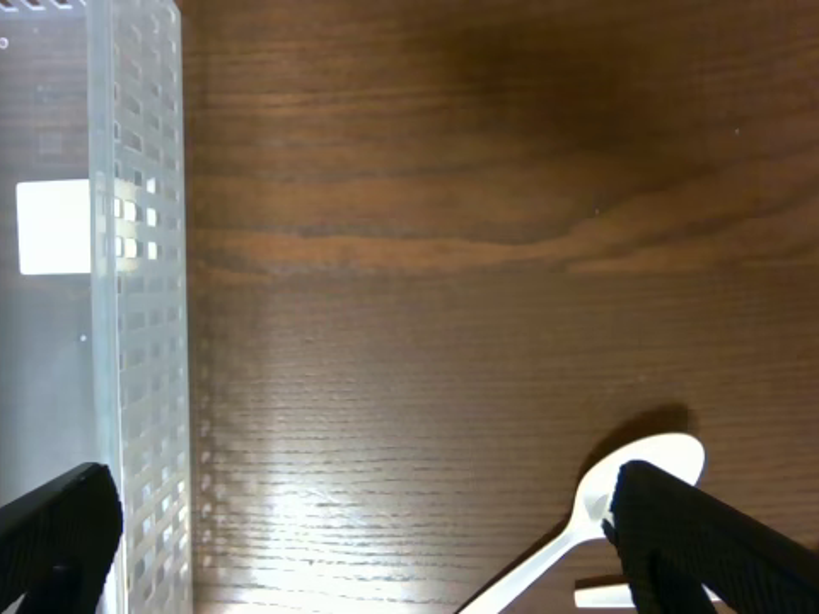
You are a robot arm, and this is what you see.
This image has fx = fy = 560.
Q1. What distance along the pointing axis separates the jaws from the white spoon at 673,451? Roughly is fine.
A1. Roughly 5 in ahead of the tips.

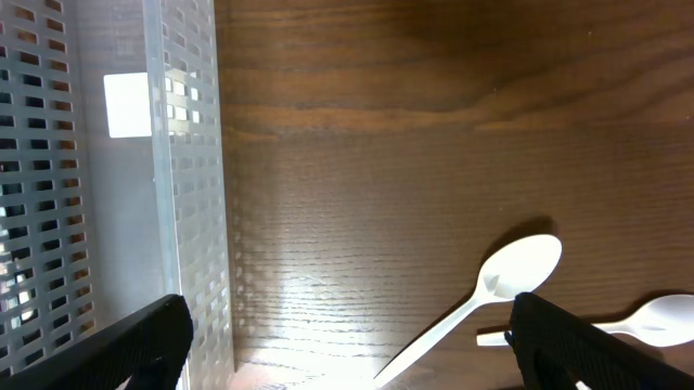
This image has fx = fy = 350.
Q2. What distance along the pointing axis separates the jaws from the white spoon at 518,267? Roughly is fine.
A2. Roughly 5 in ahead of the tips.

